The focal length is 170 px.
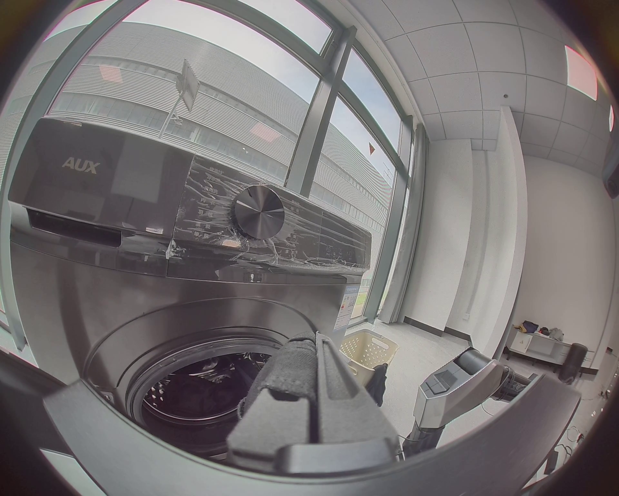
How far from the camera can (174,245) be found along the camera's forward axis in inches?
5.03

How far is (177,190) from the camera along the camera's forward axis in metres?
0.124

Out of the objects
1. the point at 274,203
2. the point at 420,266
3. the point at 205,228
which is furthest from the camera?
the point at 420,266

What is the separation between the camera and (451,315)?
1847 mm

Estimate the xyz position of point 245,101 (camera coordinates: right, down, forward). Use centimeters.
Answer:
(-33.7, -77.2, 67.5)

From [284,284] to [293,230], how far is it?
7.7 cm

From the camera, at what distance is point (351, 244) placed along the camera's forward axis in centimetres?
32.6

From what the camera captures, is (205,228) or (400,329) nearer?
(205,228)

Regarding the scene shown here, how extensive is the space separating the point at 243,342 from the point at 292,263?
5.27 inches

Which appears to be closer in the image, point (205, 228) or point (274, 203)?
point (205, 228)

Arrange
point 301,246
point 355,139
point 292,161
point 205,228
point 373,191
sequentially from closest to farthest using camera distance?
point 205,228
point 301,246
point 292,161
point 355,139
point 373,191

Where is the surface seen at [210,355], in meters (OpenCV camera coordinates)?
(-0.128, 0.139, 0.175)

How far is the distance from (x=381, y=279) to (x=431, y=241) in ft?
3.074

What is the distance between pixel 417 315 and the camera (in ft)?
6.536

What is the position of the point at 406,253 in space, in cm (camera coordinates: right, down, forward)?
(120.4, 7.2, 190.6)

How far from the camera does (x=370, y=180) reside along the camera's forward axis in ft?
4.982

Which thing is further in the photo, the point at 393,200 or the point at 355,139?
the point at 393,200

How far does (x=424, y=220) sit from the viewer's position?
207.0 centimetres

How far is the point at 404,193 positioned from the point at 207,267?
7.402ft

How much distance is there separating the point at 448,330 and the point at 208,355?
2915 millimetres

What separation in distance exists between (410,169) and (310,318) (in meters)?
2.515

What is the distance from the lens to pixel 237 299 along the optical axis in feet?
0.622

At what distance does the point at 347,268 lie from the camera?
31.8 cm
